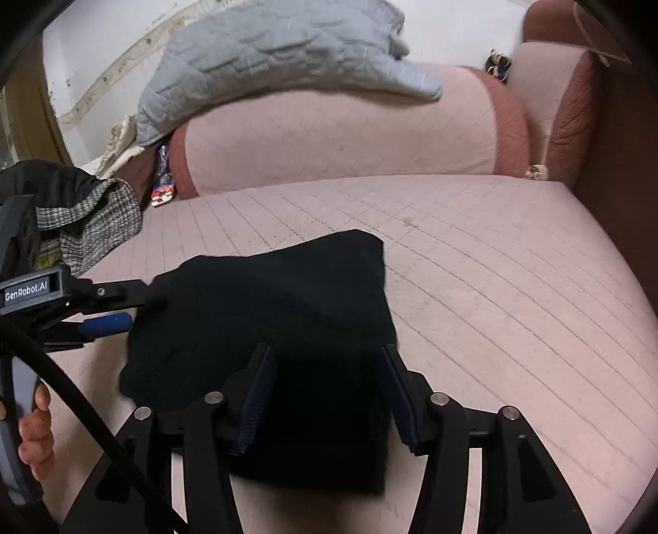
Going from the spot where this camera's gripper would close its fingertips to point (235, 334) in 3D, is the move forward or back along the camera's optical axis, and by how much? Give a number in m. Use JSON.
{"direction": "forward", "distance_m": 0.034}

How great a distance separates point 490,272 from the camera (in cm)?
21.1

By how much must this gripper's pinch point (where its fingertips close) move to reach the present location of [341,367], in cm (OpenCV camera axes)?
(0.9, 1.3, 1.4)

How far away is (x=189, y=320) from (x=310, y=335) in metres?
0.093

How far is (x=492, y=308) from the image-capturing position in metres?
0.184

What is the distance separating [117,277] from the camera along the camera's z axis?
325mm

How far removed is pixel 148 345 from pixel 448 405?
194mm

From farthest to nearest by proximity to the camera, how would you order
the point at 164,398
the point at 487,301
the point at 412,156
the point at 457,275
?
the point at 412,156, the point at 457,275, the point at 487,301, the point at 164,398

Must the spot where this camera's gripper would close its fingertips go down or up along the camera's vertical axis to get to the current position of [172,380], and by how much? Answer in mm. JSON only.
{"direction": "down", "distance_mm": 25}

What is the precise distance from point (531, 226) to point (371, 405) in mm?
312

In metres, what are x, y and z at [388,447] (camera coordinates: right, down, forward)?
(0.040, 0.102, 0.130)

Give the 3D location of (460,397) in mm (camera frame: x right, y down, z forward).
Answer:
(94, 79, 144)

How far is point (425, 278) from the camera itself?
222mm

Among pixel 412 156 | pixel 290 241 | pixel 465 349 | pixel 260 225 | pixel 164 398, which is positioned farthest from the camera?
pixel 412 156

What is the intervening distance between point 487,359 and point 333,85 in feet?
1.483

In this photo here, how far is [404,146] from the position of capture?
1.233 feet

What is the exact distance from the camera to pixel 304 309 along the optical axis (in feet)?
0.558

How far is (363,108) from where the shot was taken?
353 millimetres

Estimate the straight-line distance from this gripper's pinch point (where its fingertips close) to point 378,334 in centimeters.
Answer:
4.7

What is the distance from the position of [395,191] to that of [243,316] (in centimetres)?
28.6

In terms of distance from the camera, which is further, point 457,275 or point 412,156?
point 412,156

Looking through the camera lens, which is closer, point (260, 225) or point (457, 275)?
point (457, 275)

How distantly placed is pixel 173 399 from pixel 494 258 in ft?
0.989

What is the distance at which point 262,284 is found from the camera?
0.182 metres

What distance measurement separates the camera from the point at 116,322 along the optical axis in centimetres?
17.4

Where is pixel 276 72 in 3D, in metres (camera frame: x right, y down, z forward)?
(-0.084, -0.373, 0.325)
